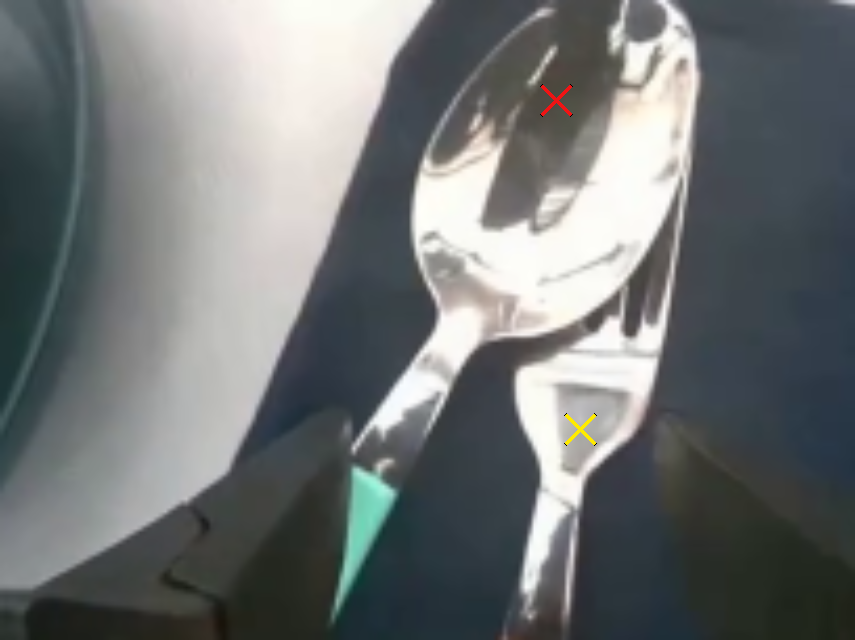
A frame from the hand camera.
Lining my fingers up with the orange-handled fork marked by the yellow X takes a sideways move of 1.4 centimeters to the right.
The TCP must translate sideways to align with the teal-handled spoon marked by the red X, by 1.2 centimeters to the right.
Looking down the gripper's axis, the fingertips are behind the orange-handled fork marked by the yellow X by 1.5 centimeters.
